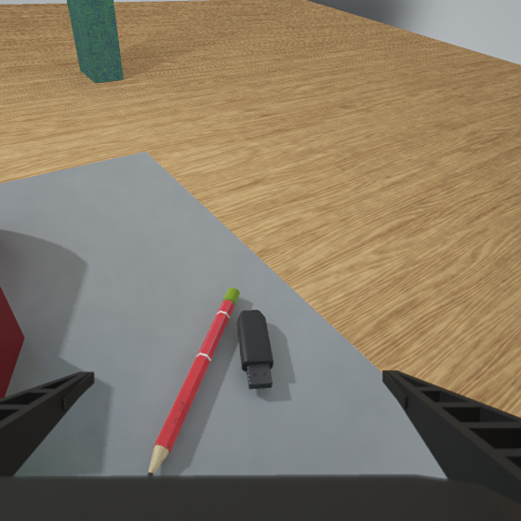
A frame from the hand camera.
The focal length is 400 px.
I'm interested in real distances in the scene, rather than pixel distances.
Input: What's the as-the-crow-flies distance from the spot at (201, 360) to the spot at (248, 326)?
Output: about 3.4 cm
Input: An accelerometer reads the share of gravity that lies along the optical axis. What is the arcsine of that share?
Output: about 41 deg
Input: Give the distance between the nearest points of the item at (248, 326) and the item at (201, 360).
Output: about 0.6 cm
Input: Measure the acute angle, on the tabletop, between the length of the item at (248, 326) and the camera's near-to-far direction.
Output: about 12 deg
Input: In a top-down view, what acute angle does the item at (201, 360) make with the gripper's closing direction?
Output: about 75 deg
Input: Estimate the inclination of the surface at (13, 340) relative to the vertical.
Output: about 0 deg
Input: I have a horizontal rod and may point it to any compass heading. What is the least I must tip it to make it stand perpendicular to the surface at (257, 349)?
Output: about 90 deg
